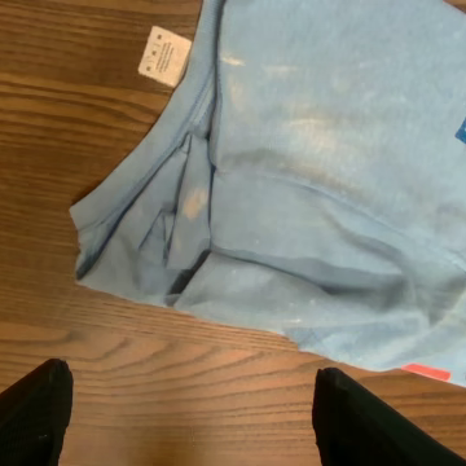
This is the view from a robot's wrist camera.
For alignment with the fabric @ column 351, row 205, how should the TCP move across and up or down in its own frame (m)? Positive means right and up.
+0.097, -0.027

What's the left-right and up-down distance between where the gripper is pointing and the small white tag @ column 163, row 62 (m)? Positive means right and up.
-0.018, +0.055

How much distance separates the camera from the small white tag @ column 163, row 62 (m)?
0.235

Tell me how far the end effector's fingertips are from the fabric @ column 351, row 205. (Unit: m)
0.200

